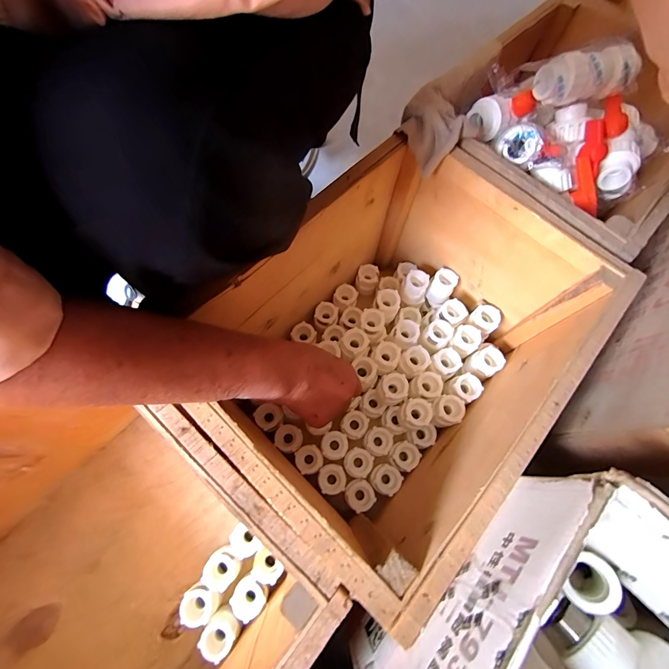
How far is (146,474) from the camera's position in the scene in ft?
1.585

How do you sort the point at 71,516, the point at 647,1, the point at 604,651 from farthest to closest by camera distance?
the point at 71,516, the point at 604,651, the point at 647,1

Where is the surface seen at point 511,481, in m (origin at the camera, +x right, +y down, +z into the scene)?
(0.139, 0.116, 0.265)

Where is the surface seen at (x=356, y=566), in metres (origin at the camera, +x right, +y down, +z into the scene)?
(0.016, 0.165, 0.240)

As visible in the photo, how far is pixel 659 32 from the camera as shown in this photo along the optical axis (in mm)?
185

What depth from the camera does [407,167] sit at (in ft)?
1.342

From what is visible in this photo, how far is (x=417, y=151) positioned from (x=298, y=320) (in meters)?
0.278

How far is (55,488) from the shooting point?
17.99 inches

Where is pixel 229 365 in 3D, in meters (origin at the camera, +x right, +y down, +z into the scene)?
(-0.081, 0.024, 0.259)

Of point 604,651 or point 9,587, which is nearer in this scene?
point 604,651

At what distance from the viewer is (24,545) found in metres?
0.447

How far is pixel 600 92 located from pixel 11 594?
97.4 centimetres

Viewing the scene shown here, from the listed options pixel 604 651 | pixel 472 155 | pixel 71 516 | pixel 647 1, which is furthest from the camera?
pixel 71 516

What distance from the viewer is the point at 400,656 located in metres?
0.227

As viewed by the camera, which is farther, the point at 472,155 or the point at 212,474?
the point at 472,155

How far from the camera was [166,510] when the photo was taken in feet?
1.541

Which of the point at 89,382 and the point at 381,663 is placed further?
the point at 381,663

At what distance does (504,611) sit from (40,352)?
0.273 metres

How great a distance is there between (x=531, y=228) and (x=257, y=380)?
34.5 cm

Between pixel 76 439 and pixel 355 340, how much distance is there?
383 millimetres

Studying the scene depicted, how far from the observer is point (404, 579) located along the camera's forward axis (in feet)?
0.789

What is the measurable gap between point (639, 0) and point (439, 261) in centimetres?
36.1

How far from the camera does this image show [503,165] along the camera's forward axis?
0.394 metres
